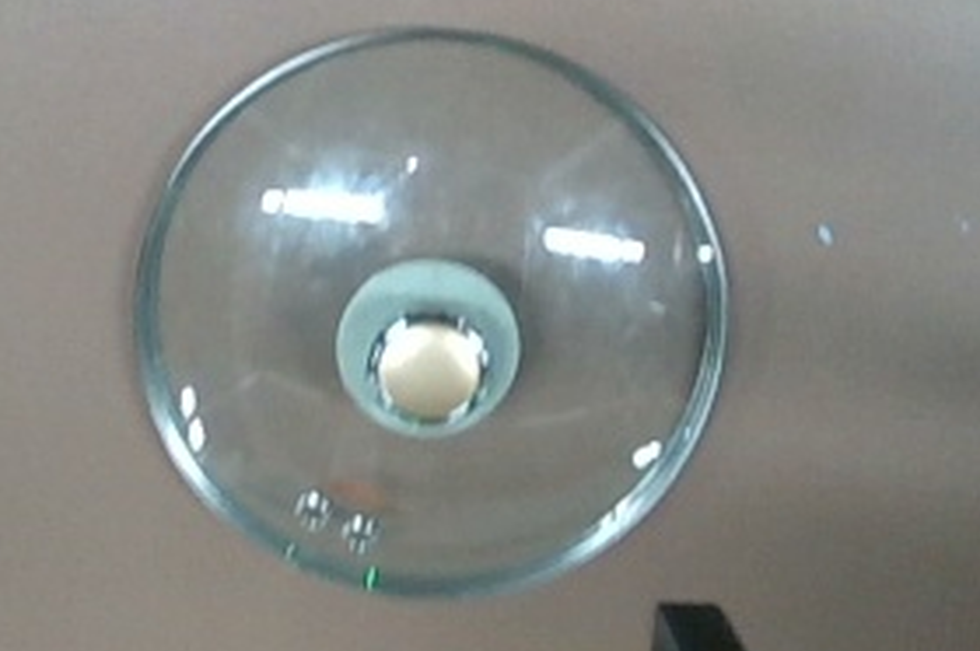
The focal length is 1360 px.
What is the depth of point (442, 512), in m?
0.574
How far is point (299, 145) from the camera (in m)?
0.551
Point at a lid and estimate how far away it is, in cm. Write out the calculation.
Location: (435, 285)
Endpoints: (138, 311), (726, 311)
Size in the image = 726 - 138 = 588 px
Actual size ≈ 24.1 cm
Depth = focal length × actual size / size in the image = 1360 × 24.1 / 588 = 55.7 cm
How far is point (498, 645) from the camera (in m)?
0.584
